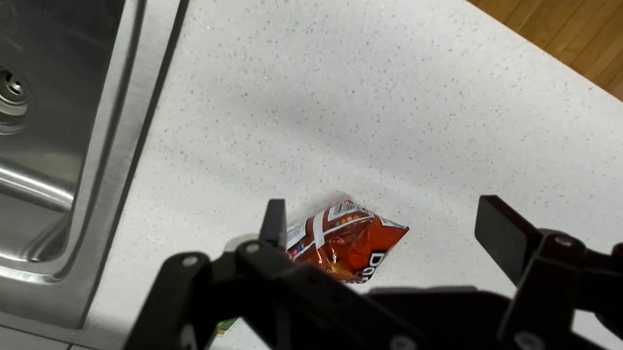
Need depth of the spot at pixel [199, 39] from the camera. I need it in cm.
=> 32.0 centimeters
Between the spot at pixel [182, 83] and the spot at pixel [327, 169], which is further from where the shot was taken?
=> The spot at pixel [327, 169]
Which is the more faraway one, the spot at pixel [416, 64] or the spot at pixel [483, 203]?
=> The spot at pixel [416, 64]
Where along the depth axis is the spot at pixel [343, 250], counting from the camera? I need it in cm.
=> 34.7 centimeters
What's the camera's distance to the spot at pixel [198, 240]? I need it in cm.
=> 43.3 centimeters
